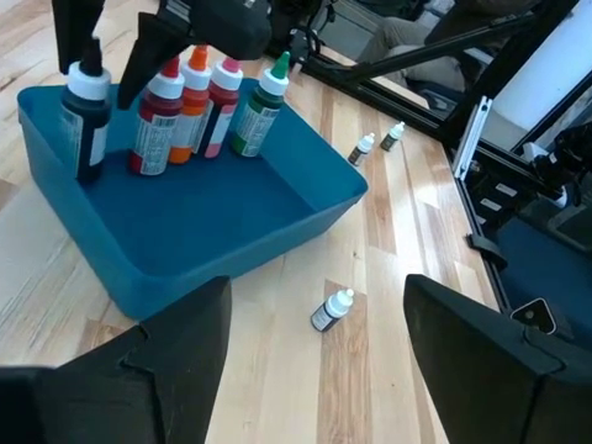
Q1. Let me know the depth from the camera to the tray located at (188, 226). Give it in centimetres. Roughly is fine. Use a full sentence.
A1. From where the picture was taken, the tray located at (188, 226) is about 35 cm away.

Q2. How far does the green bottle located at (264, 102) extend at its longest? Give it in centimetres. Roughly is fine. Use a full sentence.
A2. The real-world length of the green bottle located at (264, 102) comes to approximately 12 cm.

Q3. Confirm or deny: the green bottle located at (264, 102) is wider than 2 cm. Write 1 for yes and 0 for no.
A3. 1

